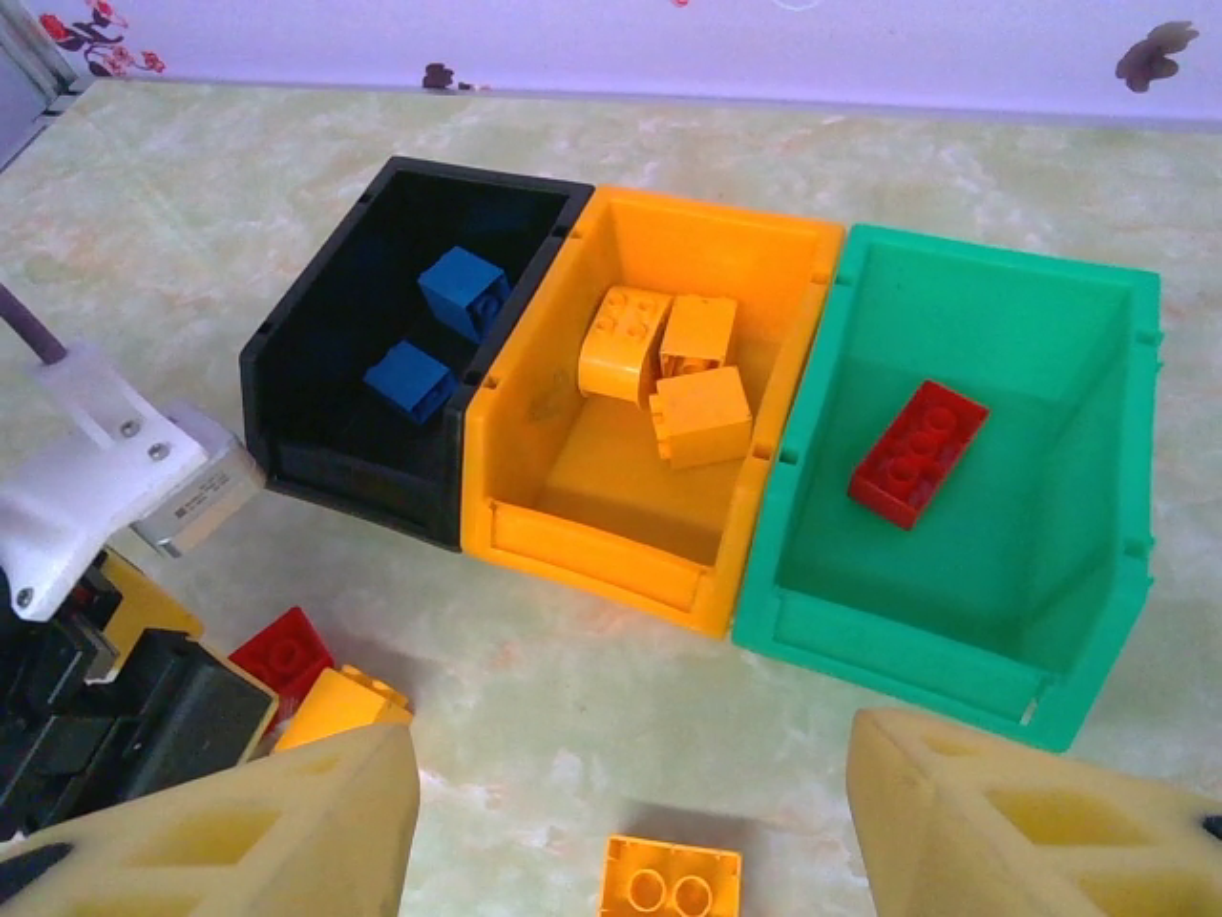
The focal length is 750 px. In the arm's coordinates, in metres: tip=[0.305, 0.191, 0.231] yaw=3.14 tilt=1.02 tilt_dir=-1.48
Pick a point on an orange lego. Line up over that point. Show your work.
Orange lego: pixel (671, 879)
Going straight down, the gripper lands at: (714, 871)
Gap right in the picture ≈ -0.015 m
Gap up in the picture ≈ -0.002 m
Picture right, in the arm's axes = (cos(yaw), sin(yaw)) = (cos(3.14), sin(3.14)) = (-1.000, 0.002)
Picture up, in the arm's axes = (-sin(yaw), cos(yaw)) = (-0.002, -1.000)
Move = gap right * picture right + gap up * picture up = -0.015 * (-1.000, 0.002) + (-0.002) * (-0.002, -1.000) = (0.015, 0.002) m
Goal = tip + move = (0.305, 0.191) + (0.015, 0.002) = (0.320, 0.193) m
Length of the move = sqrt(0.015^2 + 0.002^2) = 0.015 m
Lined up before the move (within 0.02 m)? 0.015 < 0.02, so yes
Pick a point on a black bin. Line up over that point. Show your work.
Black bin: pixel (354, 480)
Going straight down, the gripper lands at: (714, 871)
Gap right in the picture ≈ -0.149 m
Gap up in the picture ≈ 0.160 m
Picture right, in the arm's axes = (cos(yaw), sin(yaw)) = (cos(3.14), sin(3.14)) = (-1.000, 0.002)
Picture up, in the arm's axes = (-sin(yaw), cos(yaw)) = (-0.002, -1.000)
Move = gap right * picture right + gap up * picture up = -0.149 * (-1.000, 0.002) + 0.160 * (-0.002, -1.000) = (0.149, -0.160) m
Goal = tip + move = (0.305, 0.191) + (0.149, -0.160) = (0.454, 0.031) m
Length of the move = sqrt(0.149^2 + (-0.160)^2) = 0.219 m
Lined up before the move (within 0.02 m)? 0.219 >= 0.02, so no
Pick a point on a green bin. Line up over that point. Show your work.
Green bin: pixel (900, 661)
Going straight down, the gripper lands at: (714, 871)
Gap right in the picture ≈ 0.073 m
Gap up in the picture ≈ 0.063 m
Picture right, in the arm's axes = (cos(yaw), sin(yaw)) = (cos(3.14), sin(3.14)) = (-1.000, 0.002)
Picture up, in the arm's axes = (-sin(yaw), cos(yaw)) = (-0.002, -1.000)
Move = gap right * picture right + gap up * picture up = 0.073 * (-1.000, 0.002) + 0.063 * (-0.002, -1.000) = (-0.073, -0.063) m
Goal = tip + move = (0.305, 0.191) + (-0.073, -0.063) = (0.232, 0.128) m
Length of the move = sqrt((-0.073)^2 + (-0.063)^2) = 0.096 m
Lined up before the move (within 0.02 m)? 0.096 >= 0.02, so no
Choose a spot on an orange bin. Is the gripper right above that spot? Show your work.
Orange bin: pixel (590, 547)
Going straight down, the gripper lands at: (714, 871)
Gap right in the picture ≈ -0.039 m
Gap up in the picture ≈ 0.115 m
Picture right, in the arm's axes = (cos(yaw), sin(yaw)) = (cos(3.14), sin(3.14)) = (-1.000, 0.002)
Picture up, in the arm's axes = (-sin(yaw), cos(yaw)) = (-0.002, -1.000)
Move = gap right * picture right + gap up * picture up = -0.039 * (-1.000, 0.002) + 0.115 * (-0.002, -1.000) = (0.039, -0.115) m
Goal = tip + move = (0.305, 0.191) + (0.039, -0.115) = (0.344, 0.076) m
Length of the move = sqrt(0.039^2 + (-0.115)^2) = 0.121 m
Lined up (within 0.02 m)? 0.121 >= 0.02, so no
